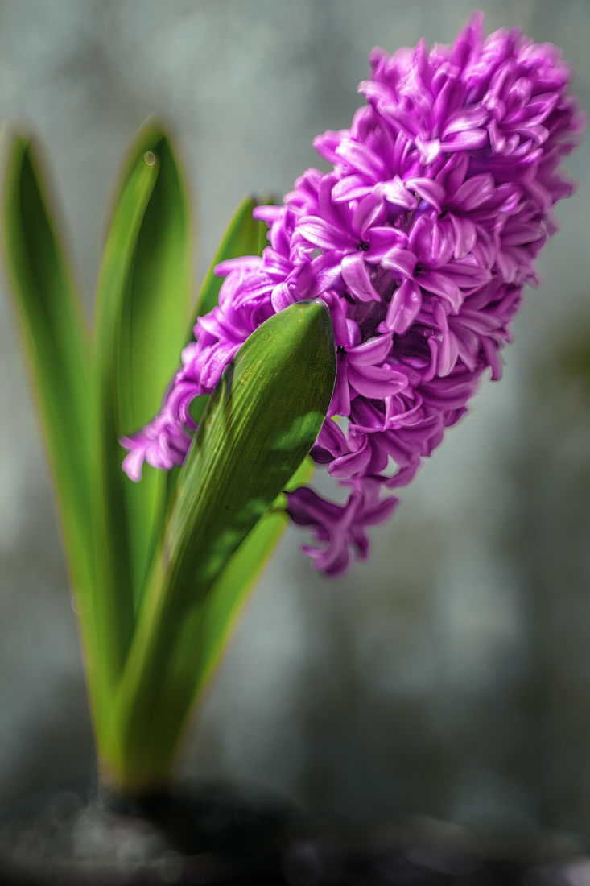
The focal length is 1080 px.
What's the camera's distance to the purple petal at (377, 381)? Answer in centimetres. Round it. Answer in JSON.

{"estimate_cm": 26}

